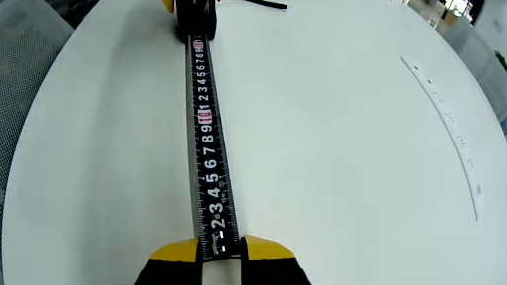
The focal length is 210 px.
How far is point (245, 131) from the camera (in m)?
0.170
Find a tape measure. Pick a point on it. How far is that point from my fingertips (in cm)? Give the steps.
Where the fingertips would meet: at (231, 236), depth ≈ 12.5 cm
Tape measure: at (211, 186), depth ≈ 13.4 cm
Forward = object depth - fingertip depth = 13.4 - 12.5 = 0.9 cm
Right of the fingertips ≈ -1.3 cm
Down from the fingertips ≈ -3.1 cm
Total distance = √(forward² + right² + down²) = √(0.9² + (-1.3)² + (-3.1)²) = 3.5 cm
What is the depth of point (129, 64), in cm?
21.6
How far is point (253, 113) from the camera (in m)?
0.179
